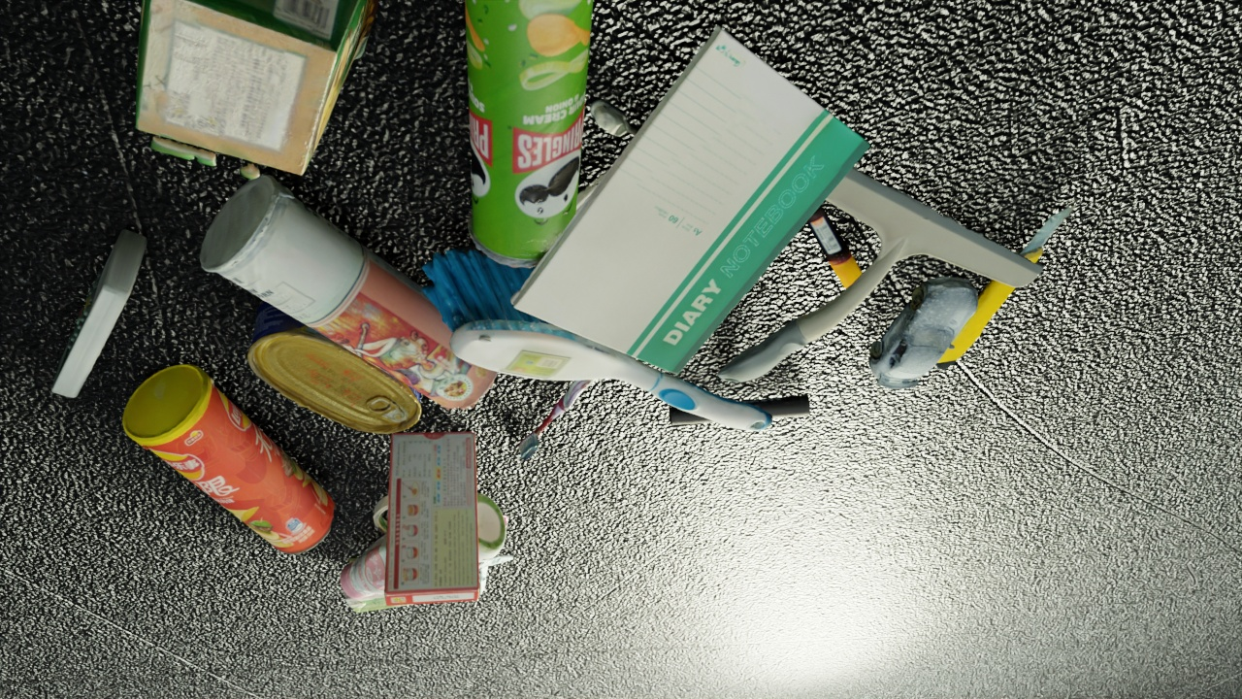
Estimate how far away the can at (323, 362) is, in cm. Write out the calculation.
Edges: (253, 327), (417, 422)
Real span parallel to the image plane ≈ 14.7 cm
Span in the image = √((417 - 253)² + (422 - 327)²) = 190 px
Focal length ≈ 890 px
Distance from the camera = focal length × real span / span in the image = 890 × 14.7 / 190 = 68.9 cm
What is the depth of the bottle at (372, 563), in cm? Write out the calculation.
Edges: (351, 562), (507, 561)
Real span parallel to the image plane ≈ 15.7 cm
Span in the image = √((507 - 351)² + (562 - 561)²) = 156 px
Distance from the camera = focal length × real span / span in the image = 890 × 15.7 / 156 = 89.6 cm
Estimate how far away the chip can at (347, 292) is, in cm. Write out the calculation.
Edges: (214, 217), (495, 378)
Real span parallel to the image plane ≈ 22.8 cm
Span in the image = √((495 - 214)² + (378 - 217)²) = 324 px
Distance from the camera = focal length × real span / span in the image = 890 × 22.8 / 324 = 62.6 cm
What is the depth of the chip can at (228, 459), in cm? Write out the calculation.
Edges: (136, 388), (328, 531)
Real span parallel to the image plane ≈ 20.6 cm
Span in the image = √((328 - 136)² + (531 - 388)²) = 239 px
Distance from the camera = focal length × real span / span in the image = 890 × 20.6 / 239 = 76.7 cm
